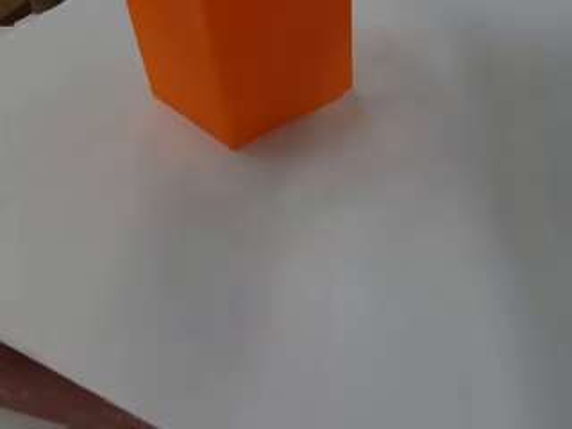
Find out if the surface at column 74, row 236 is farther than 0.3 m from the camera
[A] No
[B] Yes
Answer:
[A]
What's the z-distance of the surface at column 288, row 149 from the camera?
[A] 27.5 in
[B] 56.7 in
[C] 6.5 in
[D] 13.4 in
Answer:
[C]
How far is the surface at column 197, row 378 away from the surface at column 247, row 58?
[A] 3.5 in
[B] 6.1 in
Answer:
[A]
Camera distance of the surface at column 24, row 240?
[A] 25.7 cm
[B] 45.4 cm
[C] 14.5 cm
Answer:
[C]
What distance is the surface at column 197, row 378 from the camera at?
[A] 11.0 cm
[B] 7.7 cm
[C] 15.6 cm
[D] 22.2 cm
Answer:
[A]
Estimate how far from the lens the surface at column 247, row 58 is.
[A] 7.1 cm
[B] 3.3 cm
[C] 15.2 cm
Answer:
[C]
